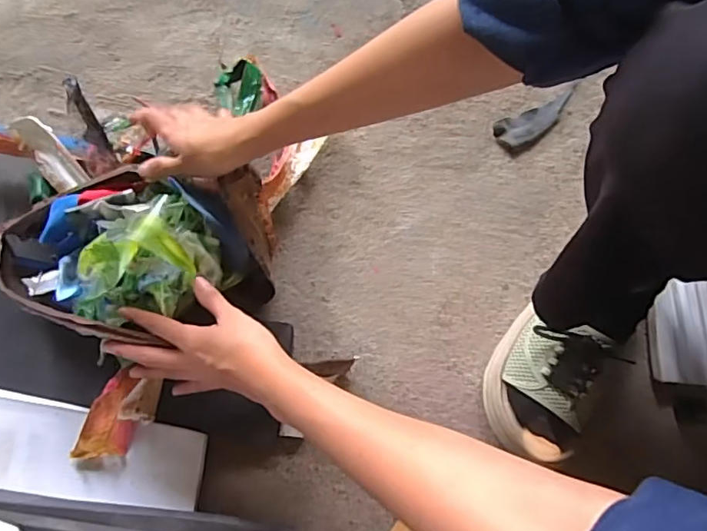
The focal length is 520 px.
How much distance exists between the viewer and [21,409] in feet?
1.684

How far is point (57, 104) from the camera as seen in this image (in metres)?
0.587

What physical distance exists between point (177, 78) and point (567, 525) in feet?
1.892

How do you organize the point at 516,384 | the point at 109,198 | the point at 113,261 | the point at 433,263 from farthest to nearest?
the point at 433,263
the point at 516,384
the point at 109,198
the point at 113,261

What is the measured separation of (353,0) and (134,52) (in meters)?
0.276

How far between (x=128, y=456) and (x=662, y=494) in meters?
0.457

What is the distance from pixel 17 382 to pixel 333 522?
13.72 inches

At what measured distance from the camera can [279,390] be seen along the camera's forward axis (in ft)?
1.197

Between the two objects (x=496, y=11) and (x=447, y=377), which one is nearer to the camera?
(x=496, y=11)

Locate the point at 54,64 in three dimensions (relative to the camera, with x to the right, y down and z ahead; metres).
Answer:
(-0.363, -0.245, 0.592)

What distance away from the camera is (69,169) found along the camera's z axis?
49.2cm

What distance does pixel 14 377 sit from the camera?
52.1 cm

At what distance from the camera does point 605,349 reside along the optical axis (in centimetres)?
48.5

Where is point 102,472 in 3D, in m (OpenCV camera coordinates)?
(-0.243, 0.198, 0.504)

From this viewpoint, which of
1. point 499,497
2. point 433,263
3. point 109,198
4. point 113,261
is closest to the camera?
point 499,497

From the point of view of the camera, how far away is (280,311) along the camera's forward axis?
1.834 ft

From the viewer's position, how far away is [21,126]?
474 mm

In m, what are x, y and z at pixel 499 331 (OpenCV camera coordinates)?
(0.153, 0.068, 0.572)

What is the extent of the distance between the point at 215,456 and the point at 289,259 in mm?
213

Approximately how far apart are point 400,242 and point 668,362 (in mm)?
297

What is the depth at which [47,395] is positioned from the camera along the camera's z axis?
0.521 m

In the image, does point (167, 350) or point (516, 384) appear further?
point (516, 384)

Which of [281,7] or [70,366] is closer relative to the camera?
[70,366]
